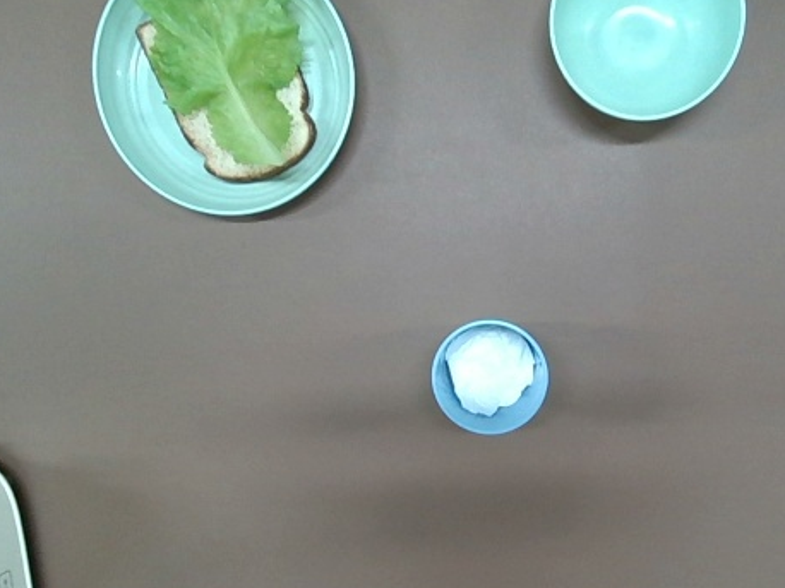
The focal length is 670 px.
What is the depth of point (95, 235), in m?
0.545
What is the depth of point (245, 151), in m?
0.482
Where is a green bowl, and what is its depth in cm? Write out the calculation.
Location: (647, 21)
Edges: (551, 35), (743, 35)
Apparent size = 743 - 551 = 192 px
Physical size ≈ 13.4 cm
Depth = focal length · physical size / apparent size = 670 · 13.4 / 192 = 46.8 cm
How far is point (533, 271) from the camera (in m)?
0.542
